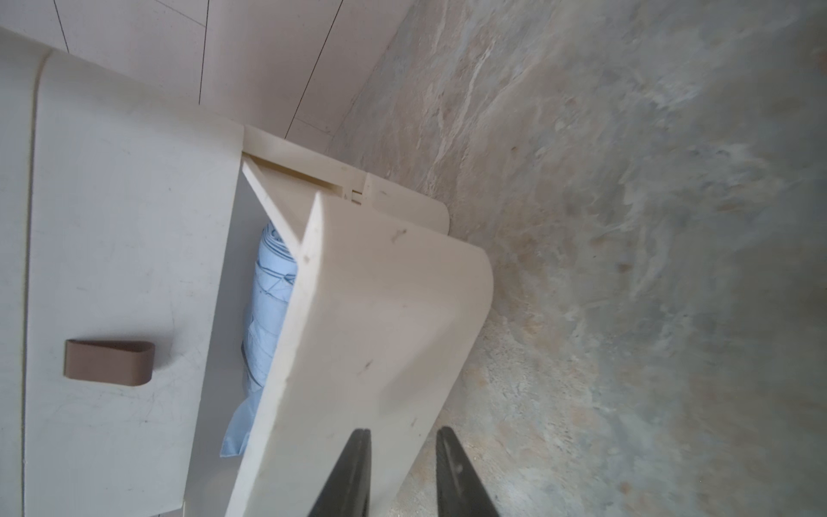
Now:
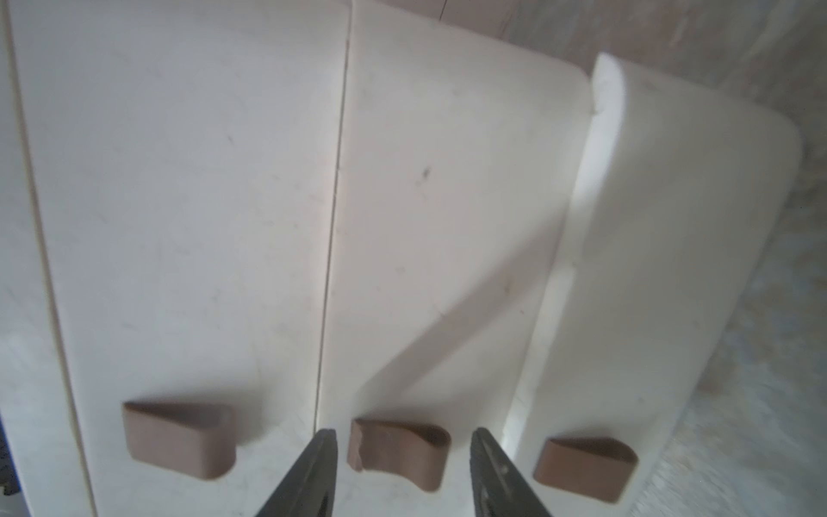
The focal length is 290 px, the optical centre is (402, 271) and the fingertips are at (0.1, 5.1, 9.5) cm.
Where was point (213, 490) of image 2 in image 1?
[127, 403]
